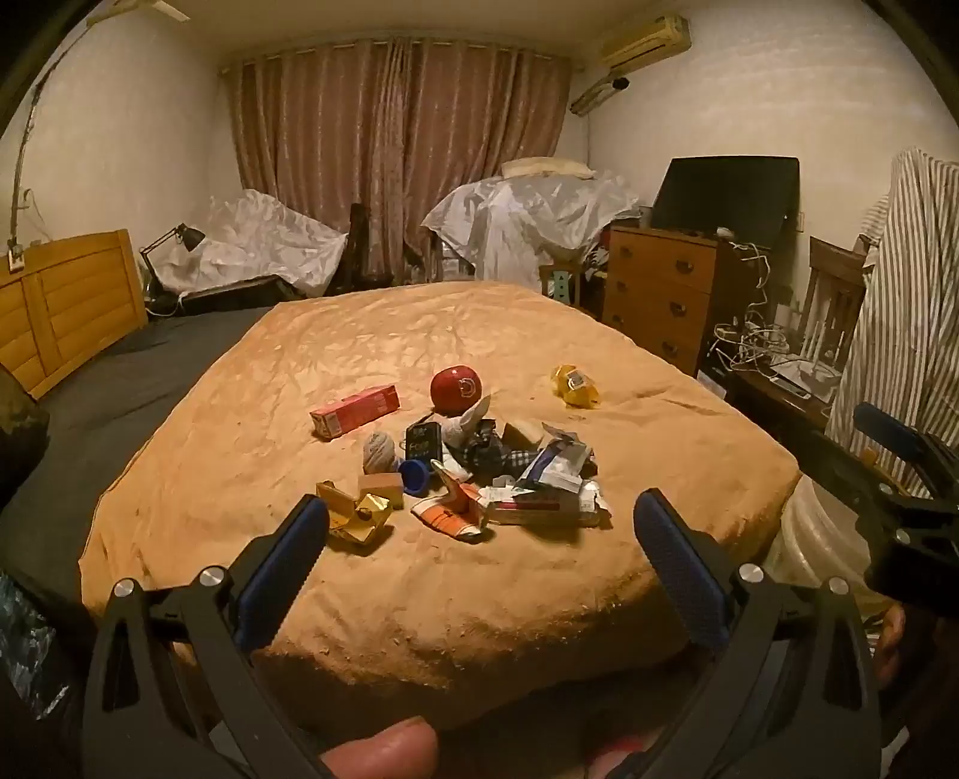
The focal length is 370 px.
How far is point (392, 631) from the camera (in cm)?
19.9
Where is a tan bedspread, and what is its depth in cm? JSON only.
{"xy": [419, 335], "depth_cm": 86.4}
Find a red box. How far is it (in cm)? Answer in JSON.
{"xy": [354, 409], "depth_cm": 48.5}
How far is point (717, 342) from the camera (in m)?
1.16
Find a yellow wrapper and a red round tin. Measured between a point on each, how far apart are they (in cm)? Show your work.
Yellow wrapper: pixel (575, 386), depth: about 53.3 cm
Red round tin: pixel (455, 388), depth: about 50.4 cm
Difference across the image: about 17.5 cm
Depth difference = 53.3 - 50.4 = 2.9 cm
Straight-line distance = sqrt(difference across the image^2 + depth difference^2) = sqrt(17.5^2 + 2.9^2) = 17.7 cm
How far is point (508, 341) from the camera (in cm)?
81.7
